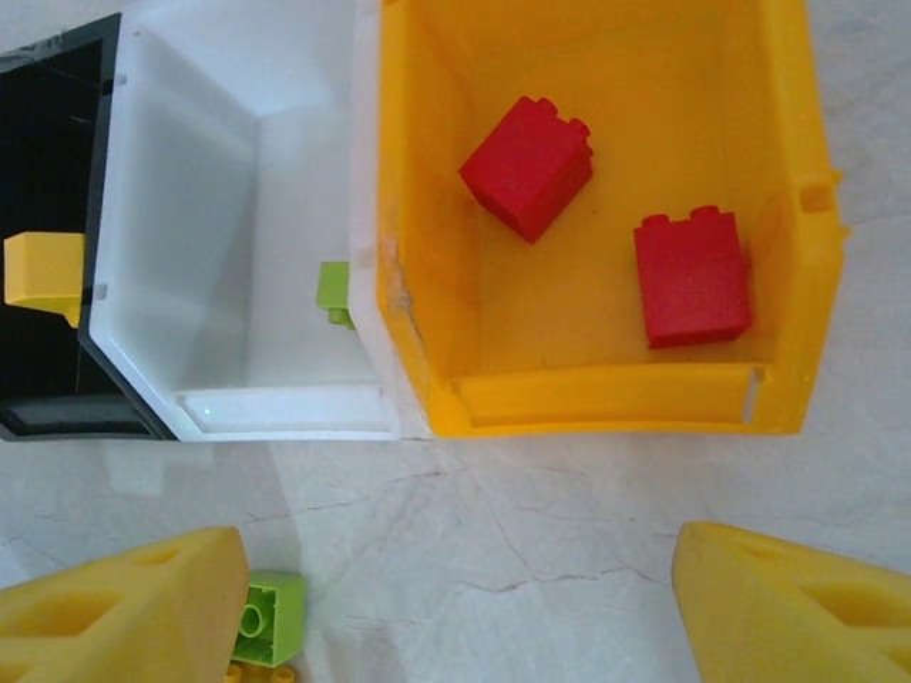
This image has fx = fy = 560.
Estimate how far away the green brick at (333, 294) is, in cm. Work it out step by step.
Actual size ~ 2.6 cm
Opposite edges: (331, 261), (335, 324)
Apparent size = sqrt((335 - 331)**2 + (324 - 261)**2) = 63 px
Distance from the camera = focal length * actual size / apparent size = 560 * 2.6 / 63 = 23.1 cm
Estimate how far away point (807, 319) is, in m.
0.143
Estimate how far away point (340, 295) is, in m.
0.225
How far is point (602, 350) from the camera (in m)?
0.219
